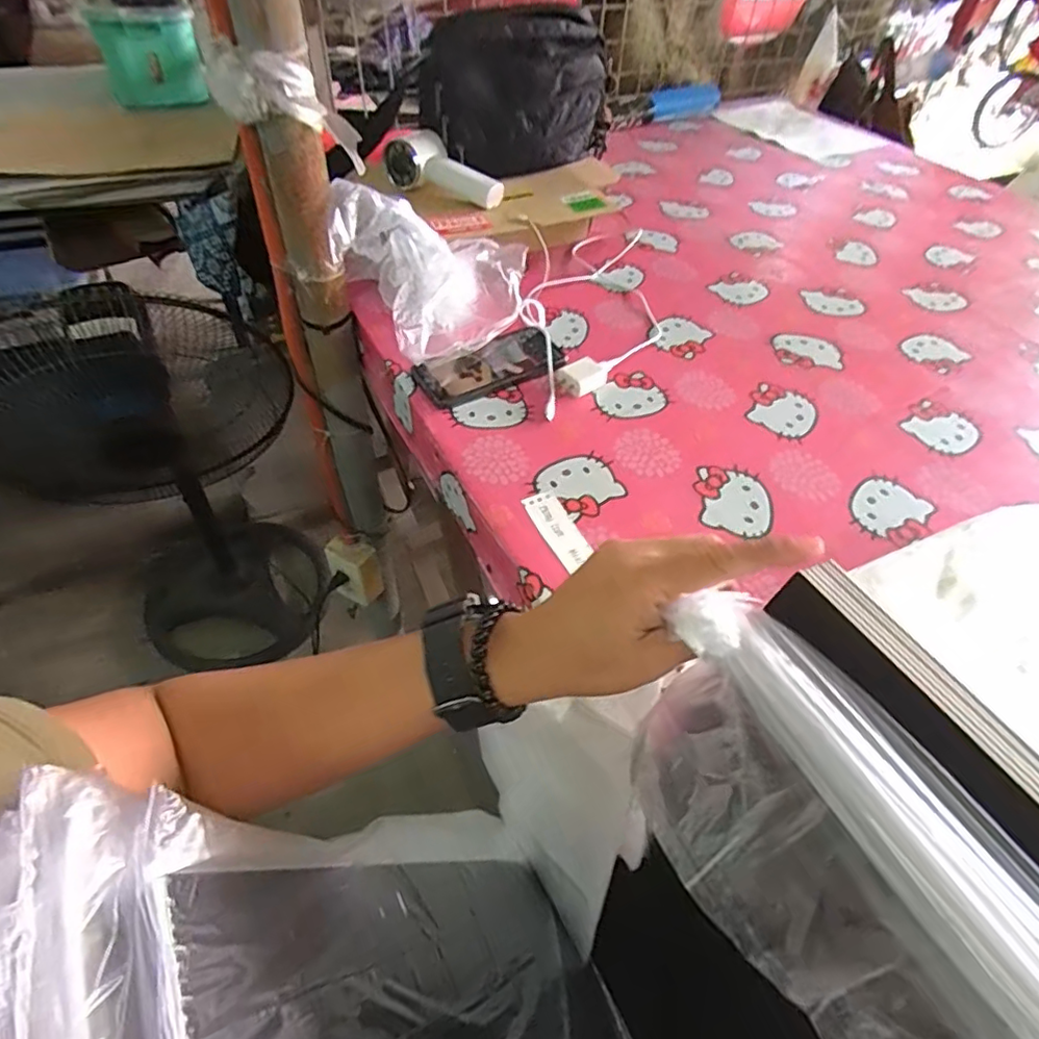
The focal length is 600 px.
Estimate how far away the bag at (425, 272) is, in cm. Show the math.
Endpoints: (326, 264), (525, 264)
Physical size ≈ 22.7 cm
Size in pixels = 525 - 326 = 199 px
Distance from the camera = focal length * physical size / size in pixels = 600 * 22.7 / 199 = 68.4 cm
